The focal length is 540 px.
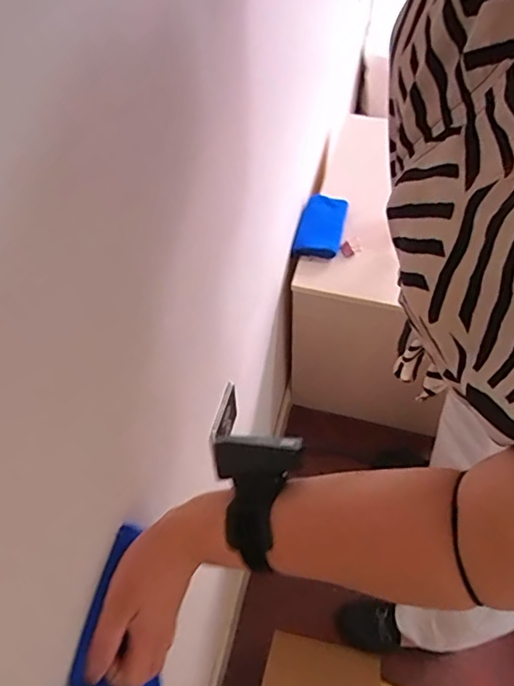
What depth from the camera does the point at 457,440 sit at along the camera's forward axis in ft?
3.429

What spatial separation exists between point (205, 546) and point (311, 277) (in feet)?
2.348

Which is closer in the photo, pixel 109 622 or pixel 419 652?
pixel 109 622

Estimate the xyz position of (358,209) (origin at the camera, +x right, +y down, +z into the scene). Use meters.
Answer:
(0.209, -0.275, 1.121)

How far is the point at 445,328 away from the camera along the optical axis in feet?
0.989

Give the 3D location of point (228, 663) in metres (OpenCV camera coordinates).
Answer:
(-0.062, 0.693, 1.172)

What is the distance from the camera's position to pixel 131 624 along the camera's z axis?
41.9cm

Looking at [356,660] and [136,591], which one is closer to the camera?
[136,591]

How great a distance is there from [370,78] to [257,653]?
1.582m

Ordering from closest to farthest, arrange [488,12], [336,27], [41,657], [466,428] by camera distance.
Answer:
1. [488,12]
2. [41,657]
3. [466,428]
4. [336,27]

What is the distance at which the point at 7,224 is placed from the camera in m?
0.408

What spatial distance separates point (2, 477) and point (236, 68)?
1.420 feet

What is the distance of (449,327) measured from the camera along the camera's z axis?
29.8cm

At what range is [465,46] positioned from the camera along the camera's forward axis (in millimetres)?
282

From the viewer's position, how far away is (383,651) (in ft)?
3.792

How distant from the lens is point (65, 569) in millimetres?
499

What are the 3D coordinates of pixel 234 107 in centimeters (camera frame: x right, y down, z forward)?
(-2.3, -24.0, 55.4)

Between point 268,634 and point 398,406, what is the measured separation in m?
0.613

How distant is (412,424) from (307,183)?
2.940 ft

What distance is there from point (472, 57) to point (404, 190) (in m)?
0.075

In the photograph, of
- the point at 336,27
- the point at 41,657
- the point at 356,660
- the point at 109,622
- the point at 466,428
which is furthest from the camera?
the point at 336,27

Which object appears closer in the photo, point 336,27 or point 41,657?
point 41,657

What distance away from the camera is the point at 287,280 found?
1062 mm
